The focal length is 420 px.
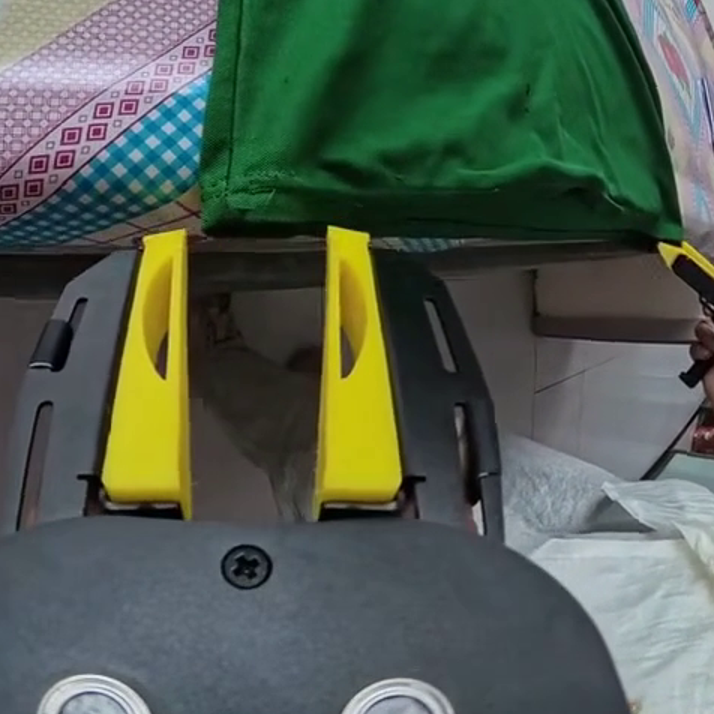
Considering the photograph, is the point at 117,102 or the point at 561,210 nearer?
the point at 117,102

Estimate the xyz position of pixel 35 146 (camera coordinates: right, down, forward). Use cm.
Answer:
(-15.4, -9.5, 14.3)

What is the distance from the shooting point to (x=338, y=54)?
0.218 meters

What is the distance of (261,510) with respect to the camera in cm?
129.0

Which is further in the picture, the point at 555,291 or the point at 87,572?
the point at 555,291

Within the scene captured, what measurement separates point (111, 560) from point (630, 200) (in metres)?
0.621

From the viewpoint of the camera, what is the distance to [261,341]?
1192 mm

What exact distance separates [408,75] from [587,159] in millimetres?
268

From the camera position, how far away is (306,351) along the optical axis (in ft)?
4.165

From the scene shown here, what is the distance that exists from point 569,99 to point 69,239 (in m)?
0.507

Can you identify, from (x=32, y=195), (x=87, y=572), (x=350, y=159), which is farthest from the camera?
(x=350, y=159)

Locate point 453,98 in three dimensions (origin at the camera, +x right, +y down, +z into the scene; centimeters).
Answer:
(8.5, -19.3, 28.6)

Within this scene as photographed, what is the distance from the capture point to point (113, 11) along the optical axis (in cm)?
14.7

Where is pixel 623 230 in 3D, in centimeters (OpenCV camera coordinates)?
(37.9, -14.7, 51.9)

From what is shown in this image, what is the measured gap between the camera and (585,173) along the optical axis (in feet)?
1.180

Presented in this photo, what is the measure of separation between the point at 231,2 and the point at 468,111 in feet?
0.663

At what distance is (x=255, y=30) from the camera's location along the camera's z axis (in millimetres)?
187

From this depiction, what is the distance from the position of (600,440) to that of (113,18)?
3159mm

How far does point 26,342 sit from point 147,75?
100.8 centimetres

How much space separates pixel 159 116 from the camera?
17.3 centimetres

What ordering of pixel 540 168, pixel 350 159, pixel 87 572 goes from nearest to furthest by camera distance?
pixel 87 572
pixel 350 159
pixel 540 168

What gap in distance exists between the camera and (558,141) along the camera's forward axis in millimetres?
373

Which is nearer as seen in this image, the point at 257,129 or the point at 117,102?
the point at 117,102
